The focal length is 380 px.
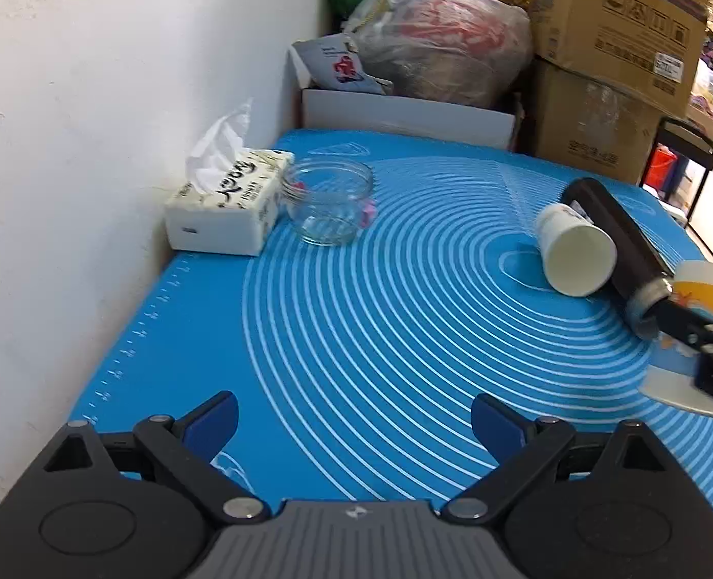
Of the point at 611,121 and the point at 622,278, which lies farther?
the point at 611,121

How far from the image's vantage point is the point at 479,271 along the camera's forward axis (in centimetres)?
31.7

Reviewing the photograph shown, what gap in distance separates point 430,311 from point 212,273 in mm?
177

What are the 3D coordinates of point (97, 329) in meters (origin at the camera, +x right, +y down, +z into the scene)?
(-0.195, 0.028, 0.239)

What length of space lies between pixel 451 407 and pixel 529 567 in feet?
0.590

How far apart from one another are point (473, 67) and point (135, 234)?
0.567 metres

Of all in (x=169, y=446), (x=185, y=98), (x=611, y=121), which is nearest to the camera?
(x=169, y=446)

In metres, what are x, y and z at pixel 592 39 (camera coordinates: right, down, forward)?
(0.351, -0.381, 0.399)

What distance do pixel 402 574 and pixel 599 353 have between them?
275mm

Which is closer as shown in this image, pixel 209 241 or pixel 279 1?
pixel 209 241

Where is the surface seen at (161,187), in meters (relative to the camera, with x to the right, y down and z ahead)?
(-0.173, -0.093, 0.300)

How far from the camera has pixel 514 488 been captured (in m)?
0.062

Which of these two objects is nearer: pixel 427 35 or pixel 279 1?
pixel 279 1

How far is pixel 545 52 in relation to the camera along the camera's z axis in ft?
1.670

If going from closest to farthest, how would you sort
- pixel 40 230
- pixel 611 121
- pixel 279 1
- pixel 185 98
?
pixel 40 230 → pixel 185 98 → pixel 279 1 → pixel 611 121

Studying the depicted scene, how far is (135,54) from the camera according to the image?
0.713 ft

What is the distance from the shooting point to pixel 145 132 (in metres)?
0.261

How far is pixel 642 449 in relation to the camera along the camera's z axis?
0.071m

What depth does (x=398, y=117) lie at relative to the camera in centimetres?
57.3

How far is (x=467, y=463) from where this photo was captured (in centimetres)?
18.7

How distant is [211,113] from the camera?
0.359 metres

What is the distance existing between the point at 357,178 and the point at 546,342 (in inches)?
8.34

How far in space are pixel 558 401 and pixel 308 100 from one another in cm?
58.7
